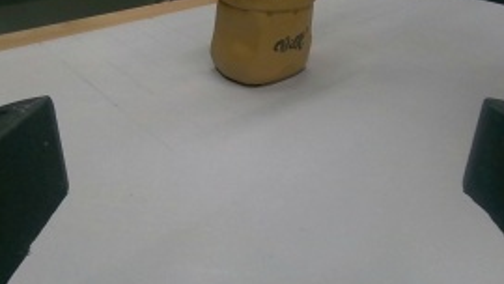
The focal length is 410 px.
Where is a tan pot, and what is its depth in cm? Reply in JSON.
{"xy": [262, 23], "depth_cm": 29.4}
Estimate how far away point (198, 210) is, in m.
0.208
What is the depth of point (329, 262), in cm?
18.3
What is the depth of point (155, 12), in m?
0.484
